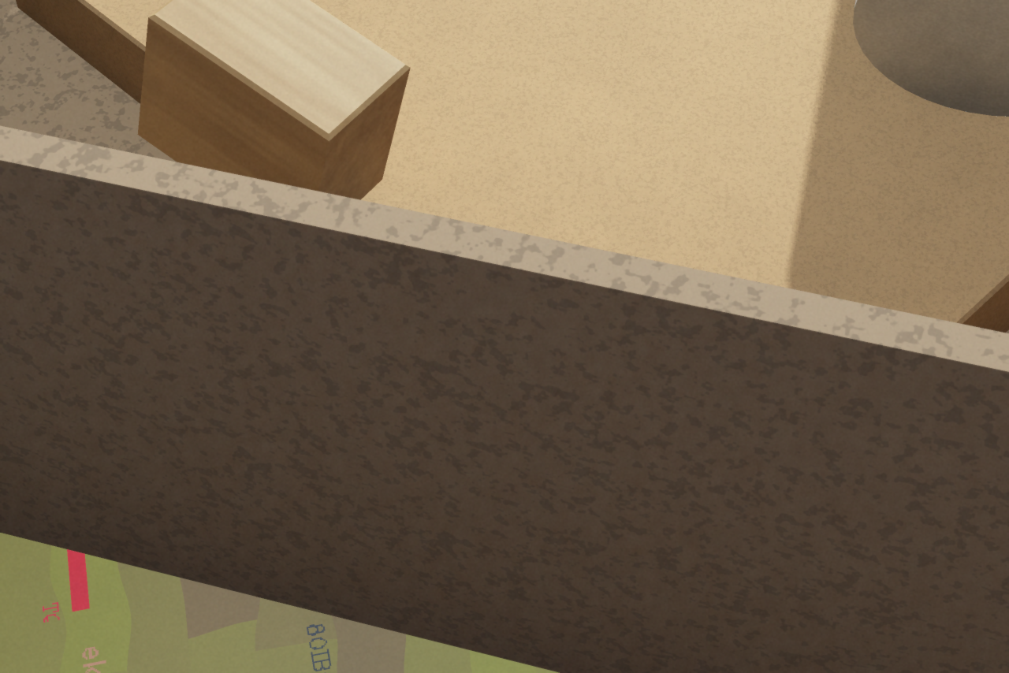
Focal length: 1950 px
Prompt: What is the direct line distance between the block at (x=270, y=93) and the surface at (x=329, y=343) in mm?
Response: approximately 77 mm

Prompt: What is the direct line distance between the surface at (x=873, y=179) and the surface at (x=456, y=108) in mm?
Response: approximately 94 mm

Prompt: What is the direct line distance between the surface at (x=403, y=272) and the surface at (x=992, y=548) in mm?
Response: approximately 103 mm

Prompt: What is the direct line distance between the surface at (x=826, y=392) and the surface at (x=798, y=105) in mm?
Response: approximately 162 mm

Prompt: what is distance of the block at (x=270, y=93) to the camera
Measure in mm.
Response: approximately 376 mm

Prompt: What is the depth value of the surface at (x=992, y=548) in mm?
Response: approximately 309 mm

Prompt: Give me the difference in range between the surface at (x=456, y=108) and the surface at (x=329, y=343), the first being farther. Measure in mm.
Response: approximately 123 mm

Prompt: Depth of the surface at (x=403, y=272) from the viewer in mm?
Response: approximately 297 mm

